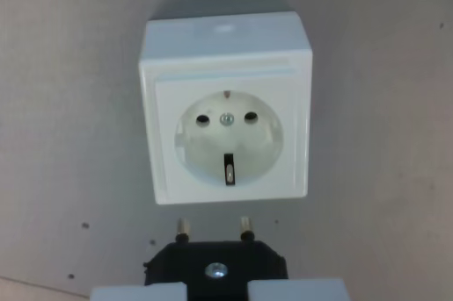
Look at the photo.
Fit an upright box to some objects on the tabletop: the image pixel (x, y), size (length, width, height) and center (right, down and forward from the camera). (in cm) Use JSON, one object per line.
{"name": "white power socket", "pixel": [226, 98], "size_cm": [6.2, 5.9, 5.1], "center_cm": [0.0, -1.9, 21.6]}

